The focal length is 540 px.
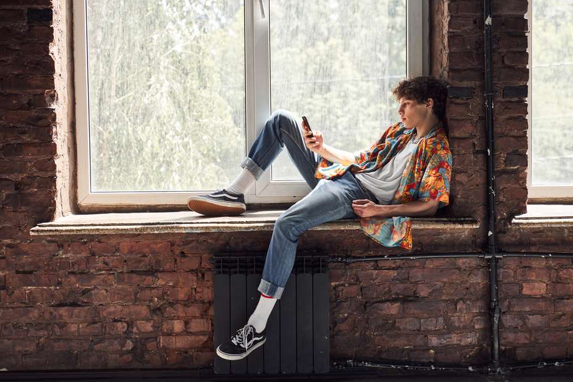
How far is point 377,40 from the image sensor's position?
2.82m

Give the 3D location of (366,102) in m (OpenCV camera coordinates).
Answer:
(0.42, -0.47, 2.84)

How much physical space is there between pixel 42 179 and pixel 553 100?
103 inches

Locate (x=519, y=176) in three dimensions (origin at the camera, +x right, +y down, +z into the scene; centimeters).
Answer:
(111, -7, 257)

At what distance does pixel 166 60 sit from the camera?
280cm

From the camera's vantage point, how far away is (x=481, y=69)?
2.55m

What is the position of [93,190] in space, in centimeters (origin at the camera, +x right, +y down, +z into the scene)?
(-103, 0, 284)

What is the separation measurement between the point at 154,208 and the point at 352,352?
1.27 metres

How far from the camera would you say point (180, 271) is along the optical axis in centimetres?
258

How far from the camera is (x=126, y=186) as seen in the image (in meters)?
2.85

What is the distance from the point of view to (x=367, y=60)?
283 centimetres

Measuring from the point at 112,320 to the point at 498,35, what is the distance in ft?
7.48

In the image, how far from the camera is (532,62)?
2.81 metres

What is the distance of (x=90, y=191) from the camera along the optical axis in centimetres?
283

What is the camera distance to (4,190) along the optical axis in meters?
2.54

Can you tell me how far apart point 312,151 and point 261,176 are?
333mm

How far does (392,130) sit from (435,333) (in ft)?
3.33

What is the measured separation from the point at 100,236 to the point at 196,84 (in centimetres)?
92
